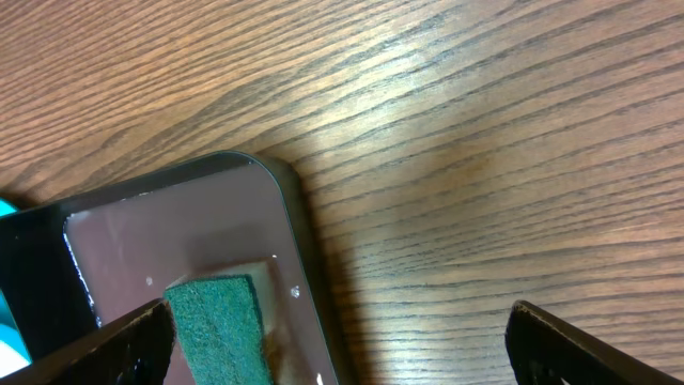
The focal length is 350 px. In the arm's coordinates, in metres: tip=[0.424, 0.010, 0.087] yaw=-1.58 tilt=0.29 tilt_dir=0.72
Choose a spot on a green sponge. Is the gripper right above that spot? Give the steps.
Green sponge: at (207, 338)
Where the gripper would land: (374, 220)
Gap right in the image ≈ -0.078 m
Gap up in the image ≈ -0.056 m
Image right, in the arm's axes = (cos(yaw), sin(yaw)) = (cos(-1.58), sin(-1.58)) = (-0.009, -1.000)
Image up, in the arm's axes = (-sin(yaw), cos(yaw)) = (1.000, -0.009)
Move = gap right · image right + gap up · image up = -0.078 · (-0.009, -1.000) + (-0.056) · (1.000, -0.009) = (-0.055, 0.079) m
Target = tip + move = (0.424, 0.010) + (-0.055, 0.079) = (0.369, 0.089) m
Distance to move = √((-0.055)² + 0.079²) = 0.096 m
Lined up (within 0.02 m)? 0.096 ≥ 0.02, so no
